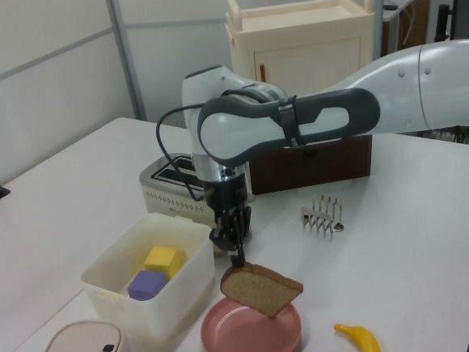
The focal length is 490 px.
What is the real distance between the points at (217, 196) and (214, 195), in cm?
0.6
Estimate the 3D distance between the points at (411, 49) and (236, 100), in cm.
24.0
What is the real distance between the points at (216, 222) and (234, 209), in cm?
4.4
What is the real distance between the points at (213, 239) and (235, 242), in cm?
5.5
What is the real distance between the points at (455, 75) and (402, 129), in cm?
9.5
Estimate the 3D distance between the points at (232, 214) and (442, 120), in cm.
39.9
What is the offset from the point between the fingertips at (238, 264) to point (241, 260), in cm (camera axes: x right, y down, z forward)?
0.5, -1.0, -1.5
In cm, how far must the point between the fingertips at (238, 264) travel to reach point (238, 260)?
1.9
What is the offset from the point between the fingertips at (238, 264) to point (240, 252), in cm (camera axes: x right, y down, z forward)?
0.4, -2.4, -1.9
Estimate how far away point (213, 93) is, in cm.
77.0
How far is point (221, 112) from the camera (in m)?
0.669
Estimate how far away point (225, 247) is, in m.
0.878
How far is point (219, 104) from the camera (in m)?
0.675
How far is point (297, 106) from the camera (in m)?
0.635
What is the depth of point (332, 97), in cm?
62.0
